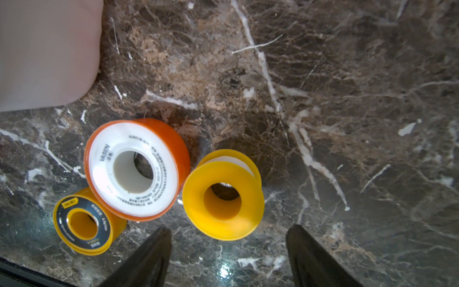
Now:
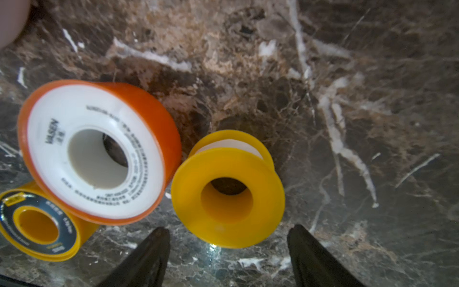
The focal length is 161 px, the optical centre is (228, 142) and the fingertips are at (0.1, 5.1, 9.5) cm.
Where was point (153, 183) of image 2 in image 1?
[170, 188]
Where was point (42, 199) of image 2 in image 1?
[89, 203]
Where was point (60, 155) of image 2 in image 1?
[108, 169]
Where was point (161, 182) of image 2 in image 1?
[175, 188]
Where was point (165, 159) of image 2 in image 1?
[178, 171]
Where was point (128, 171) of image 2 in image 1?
[153, 179]
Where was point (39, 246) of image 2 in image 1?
[81, 241]
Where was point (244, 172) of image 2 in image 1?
[234, 179]
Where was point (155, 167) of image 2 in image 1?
[172, 176]
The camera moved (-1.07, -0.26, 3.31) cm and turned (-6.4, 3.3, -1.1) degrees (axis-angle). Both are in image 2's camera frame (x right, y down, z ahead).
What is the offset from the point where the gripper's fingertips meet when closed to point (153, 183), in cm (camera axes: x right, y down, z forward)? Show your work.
Match in image 1: (170, 188)
Lens distortion: small, but non-square pixels can throw off triangulation
Depth ≈ 8.3 cm
Right of the camera = (x − centre x) × depth / focal length = (153 − 228) × 8.3 / 161 = -3.9 cm
Down from the camera = (y − centre y) × depth / focal length = (183 − 142) × 8.3 / 161 = 2.1 cm
From the fingertips = (right, down, depth) − fingertips = (-3.9, 2.1, 8.3) − (0.1, 5.1, 9.5) = (-4.0, -3.0, -1.2) cm
If I closed now, would that point be between the fingertips? no
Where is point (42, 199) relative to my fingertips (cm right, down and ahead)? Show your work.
Match in image 1: (89, 203)
Lens distortion: small
Corrected for the turn = (89, 203) rotated by (6.4, -3.3, 1.1) degrees = (76, 183)
Shift in x = 76 − 42 = 34 px
Pixels from centre = 76 − 228 = -152 px
Depth = (focal length × move right − pixels from centre × move ahead) / shift = (161 × (-1.07) − (-152) × 3.31) / 34 = (-172.27 − (-503.12)) / 34 = 330.85 / 34 = 9.7 cm
Right of the camera ≈ -11.3 cm
Down from the camera ≈ 3.2 cm
From the fingertips = (right, down, depth) − fingertips = (-11.3, 3.2, 9.7) − (0.1, 5.1, 9.5) = (-11.4, -1.9, 0.2) cm
If I closed now, would that point be between the fingertips? no
